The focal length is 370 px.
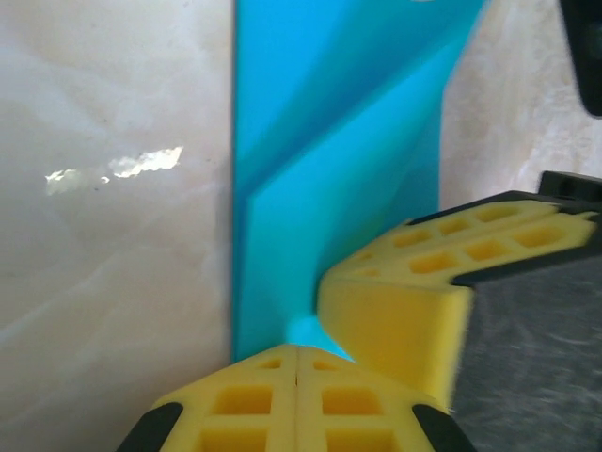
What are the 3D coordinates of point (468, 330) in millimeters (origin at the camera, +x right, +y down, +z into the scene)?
(32, 19, 68)

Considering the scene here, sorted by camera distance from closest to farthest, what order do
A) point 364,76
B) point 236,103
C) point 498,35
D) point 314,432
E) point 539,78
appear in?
point 314,432
point 236,103
point 364,76
point 498,35
point 539,78

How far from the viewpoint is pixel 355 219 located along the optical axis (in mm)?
107

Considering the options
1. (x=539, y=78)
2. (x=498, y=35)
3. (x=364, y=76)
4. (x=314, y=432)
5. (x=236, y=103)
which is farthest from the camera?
(x=539, y=78)

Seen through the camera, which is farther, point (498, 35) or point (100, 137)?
point (498, 35)

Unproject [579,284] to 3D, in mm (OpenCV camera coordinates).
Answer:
(49, 9, 62)

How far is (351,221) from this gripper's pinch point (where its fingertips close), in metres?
0.041

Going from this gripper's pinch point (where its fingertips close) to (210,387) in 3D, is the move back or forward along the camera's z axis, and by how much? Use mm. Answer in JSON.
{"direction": "back", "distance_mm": 24}

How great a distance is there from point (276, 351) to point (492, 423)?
4.6 cm

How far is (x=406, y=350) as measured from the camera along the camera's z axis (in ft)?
0.250

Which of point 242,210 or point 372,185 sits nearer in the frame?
point 242,210

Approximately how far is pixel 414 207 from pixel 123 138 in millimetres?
97

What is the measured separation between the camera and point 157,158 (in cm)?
6.9

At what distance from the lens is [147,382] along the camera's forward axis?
0.073m

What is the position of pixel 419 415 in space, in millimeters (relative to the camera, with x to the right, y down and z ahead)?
(20, 30, 60)

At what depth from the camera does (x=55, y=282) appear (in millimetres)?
60

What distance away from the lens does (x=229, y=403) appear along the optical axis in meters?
0.072

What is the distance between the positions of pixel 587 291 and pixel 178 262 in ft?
0.244

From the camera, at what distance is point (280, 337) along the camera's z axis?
93 mm

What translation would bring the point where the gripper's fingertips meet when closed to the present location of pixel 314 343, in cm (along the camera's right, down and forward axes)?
(0.5, -0.3, 0.8)

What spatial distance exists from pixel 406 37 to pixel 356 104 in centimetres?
3.2

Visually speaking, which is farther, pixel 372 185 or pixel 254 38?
pixel 372 185

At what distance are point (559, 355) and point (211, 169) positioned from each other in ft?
0.243

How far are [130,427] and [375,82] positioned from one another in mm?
105

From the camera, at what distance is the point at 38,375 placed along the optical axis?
60 mm

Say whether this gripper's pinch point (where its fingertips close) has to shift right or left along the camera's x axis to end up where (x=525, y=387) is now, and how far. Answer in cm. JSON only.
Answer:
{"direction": "right", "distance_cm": 4.2}

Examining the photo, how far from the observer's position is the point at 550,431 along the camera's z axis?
0.068 meters
